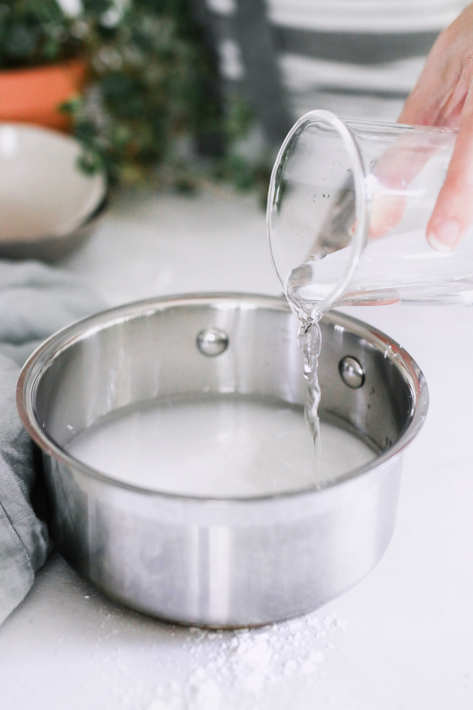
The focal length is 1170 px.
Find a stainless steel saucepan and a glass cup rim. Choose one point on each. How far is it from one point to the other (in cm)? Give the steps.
Stainless steel saucepan: at (207, 529), depth: about 43.6 cm
Glass cup rim: at (358, 198), depth: about 45.1 cm
Difference across the image: about 13.8 cm
Depth difference = 45.1 - 43.6 = 1.5 cm
Total distance = sqrt(difference across the image^2 + depth difference^2) = sqrt(13.8^2 + 1.5^2) = 13.9 cm
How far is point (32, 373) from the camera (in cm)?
50.9
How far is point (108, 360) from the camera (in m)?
0.581
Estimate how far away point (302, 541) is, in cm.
44.5
